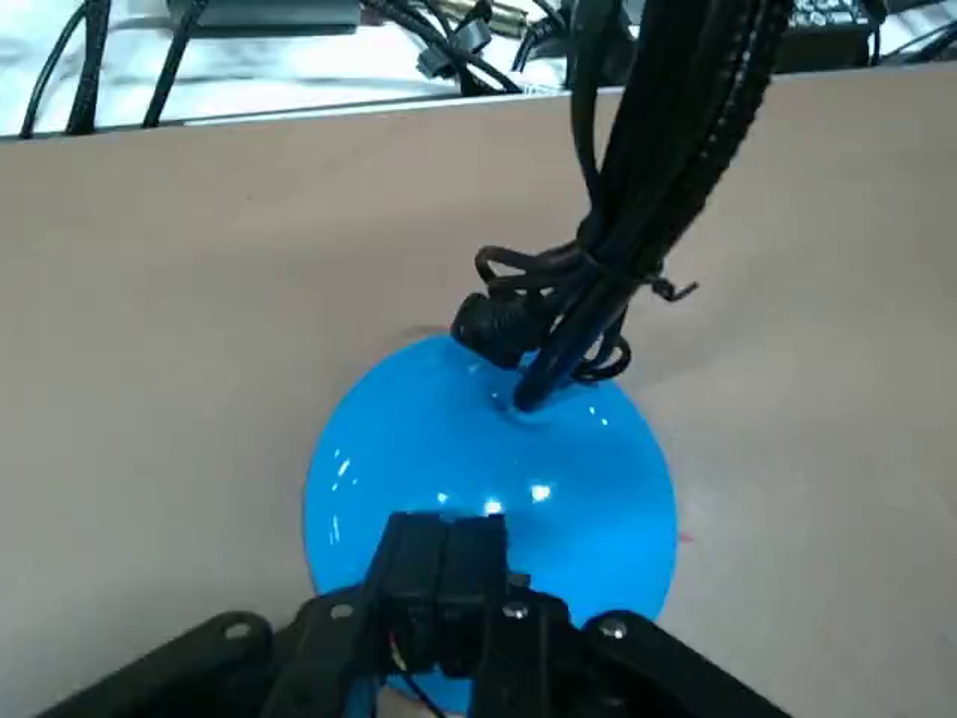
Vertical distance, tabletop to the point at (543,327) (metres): 0.070
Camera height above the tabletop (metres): 0.218
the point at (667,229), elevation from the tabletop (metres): 0.127
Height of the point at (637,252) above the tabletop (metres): 0.119
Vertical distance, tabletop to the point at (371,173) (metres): 0.000
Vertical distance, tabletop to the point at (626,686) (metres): 0.120
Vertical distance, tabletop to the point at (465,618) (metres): 0.099
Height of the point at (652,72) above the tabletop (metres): 0.152
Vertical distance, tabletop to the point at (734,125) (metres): 0.150
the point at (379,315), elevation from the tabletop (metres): 0.000
